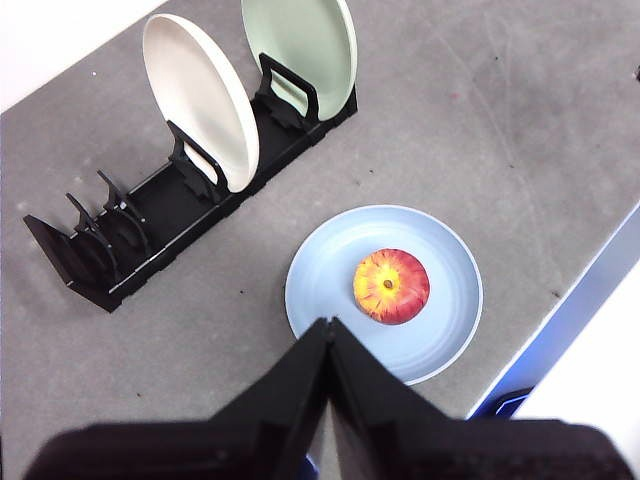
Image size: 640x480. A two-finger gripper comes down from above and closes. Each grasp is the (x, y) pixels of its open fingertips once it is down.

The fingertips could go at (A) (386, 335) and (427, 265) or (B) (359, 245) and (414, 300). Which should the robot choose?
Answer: A

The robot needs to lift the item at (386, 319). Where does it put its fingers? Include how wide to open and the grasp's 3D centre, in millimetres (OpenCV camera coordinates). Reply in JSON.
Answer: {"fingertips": [[348, 291], [434, 290]], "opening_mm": 90, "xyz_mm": [67, 53, 478]}

